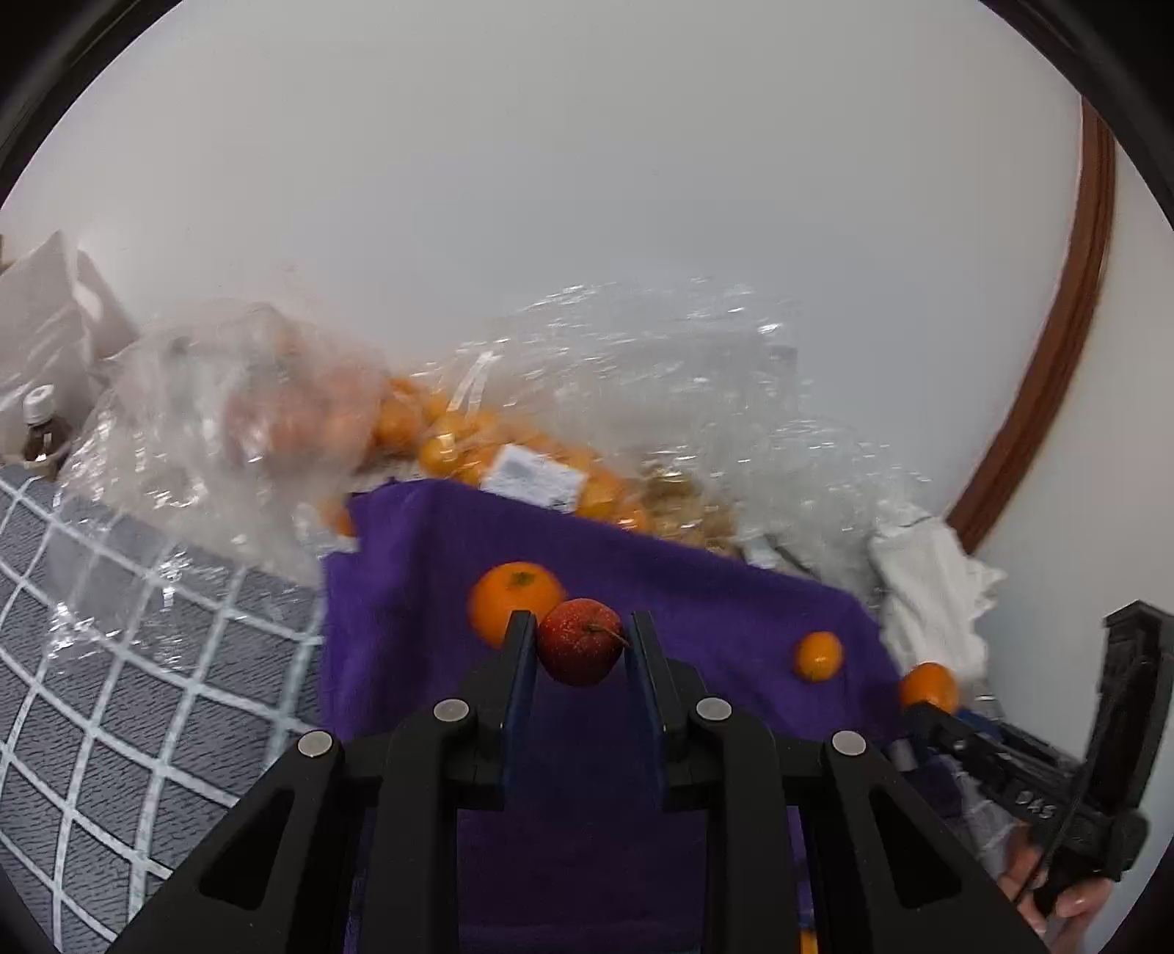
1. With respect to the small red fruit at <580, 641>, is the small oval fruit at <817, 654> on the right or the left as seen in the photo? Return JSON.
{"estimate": "right"}
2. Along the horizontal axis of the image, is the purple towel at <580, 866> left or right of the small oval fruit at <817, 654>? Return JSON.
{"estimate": "left"}
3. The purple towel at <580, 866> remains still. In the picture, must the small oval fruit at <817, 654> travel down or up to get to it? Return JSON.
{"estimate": "down"}
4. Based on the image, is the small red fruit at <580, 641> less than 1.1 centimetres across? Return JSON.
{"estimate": false}
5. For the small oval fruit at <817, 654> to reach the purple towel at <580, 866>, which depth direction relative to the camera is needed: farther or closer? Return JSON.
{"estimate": "closer"}
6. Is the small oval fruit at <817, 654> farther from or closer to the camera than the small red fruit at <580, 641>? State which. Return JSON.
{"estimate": "farther"}
